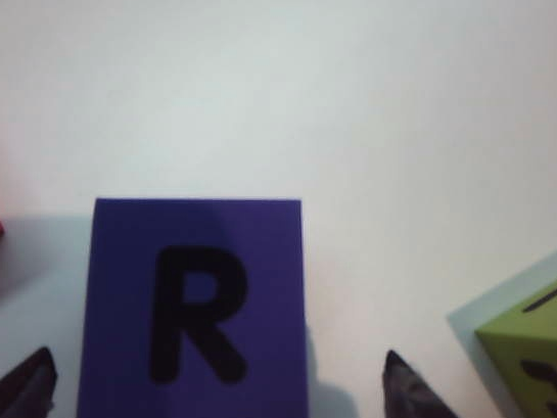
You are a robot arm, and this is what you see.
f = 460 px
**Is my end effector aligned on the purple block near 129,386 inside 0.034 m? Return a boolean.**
True

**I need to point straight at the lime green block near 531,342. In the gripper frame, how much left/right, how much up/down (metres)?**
0.08 m to the right, then 0.02 m down.

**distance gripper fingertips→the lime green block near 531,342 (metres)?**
0.09 m.

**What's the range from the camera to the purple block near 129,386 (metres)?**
0.10 m.

